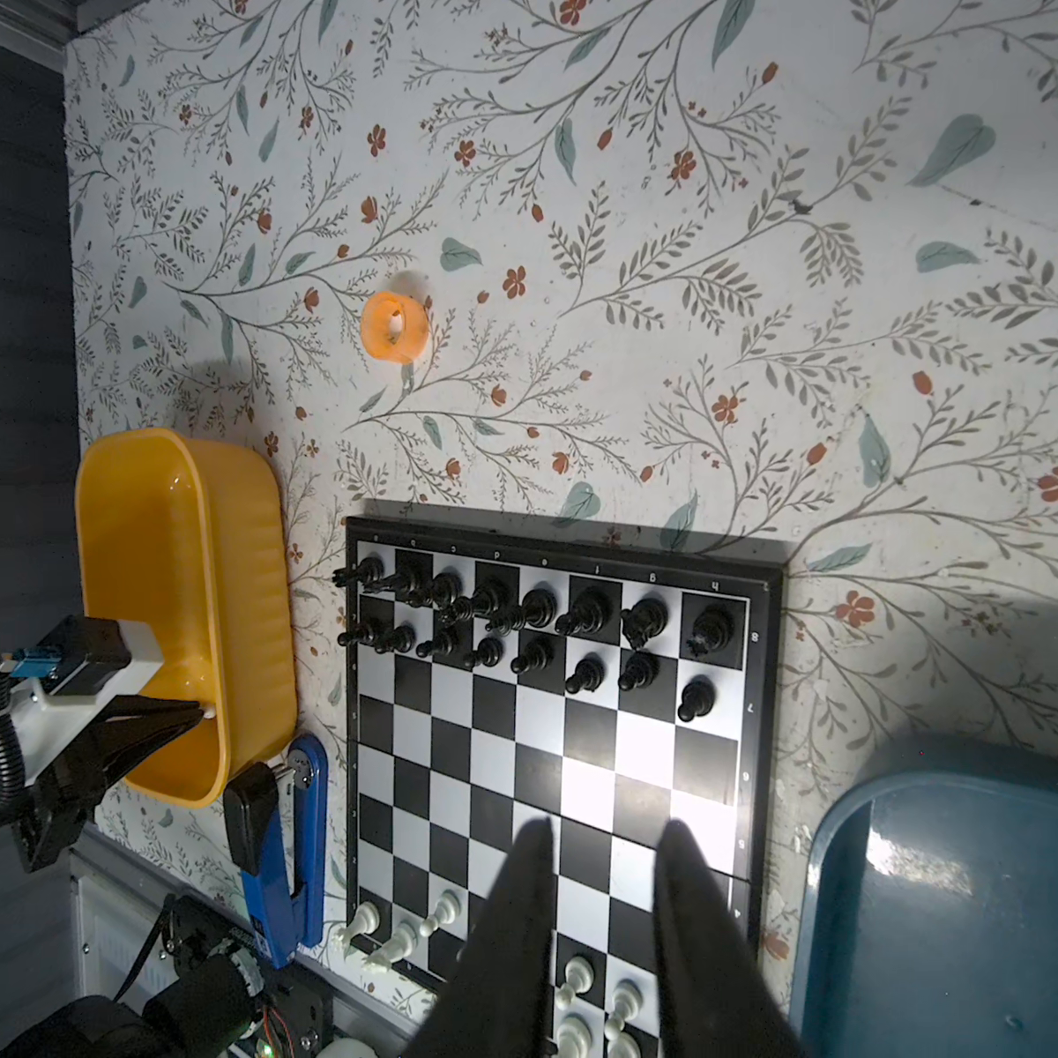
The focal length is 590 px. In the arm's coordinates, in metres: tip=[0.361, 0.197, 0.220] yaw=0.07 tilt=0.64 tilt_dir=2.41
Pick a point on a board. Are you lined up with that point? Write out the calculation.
Board: at (486, 751)
Where the gripper would land if lowered vertically: (803, 618)
Error right in the image ≈ -0.176 m
Error up in the image ≈ -0.086 m
Image right, in the arm's axes = (cos(yaw), sin(yaw)) = (cos(0.07), sin(0.07)) = (0.998, 0.070)
Image up, in the arm's axes = (-sin(yaw), cos(yaw)) = (-0.070, 0.998)
Move = error right × image right + error up × image up = -0.176 × (0.998, 0.070) + (-0.086) × (-0.070, 0.998) = (-0.170, -0.098) m
New position = tip + move = (0.361, 0.197) + (-0.170, -0.098) = (0.191, 0.099) m
Length of the move = √((-0.170)² + (-0.098)²) = 0.196 m
Lined up (within 0.02 m)? 0.196 ≥ 0.02, so no
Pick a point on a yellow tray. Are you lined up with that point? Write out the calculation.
Yellow tray: at (233, 651)
Where the gripper would land if lowered vertically: (803, 618)
Error right in the image ≈ -0.356 m
Error up in the image ≈ -0.041 m
Image right, in the arm's axes = (cos(yaw), sin(yaw)) = (cos(0.07), sin(0.07)) = (0.998, 0.070)
Image up, in the arm's axes = (-sin(yaw), cos(yaw)) = (-0.070, 0.998)
Move = error right × image right + error up × image up = -0.356 × (0.998, 0.070) + (-0.041) × (-0.070, 0.998) = (-0.352, -0.066) m
New position = tip + move = (0.361, 0.197) + (-0.352, -0.066) = (0.009, 0.131) m
Length of the move = √((-0.352)² + (-0.066)²) = 0.358 m
Lined up (within 0.02 m)? 0.358 ≥ 0.02, so no
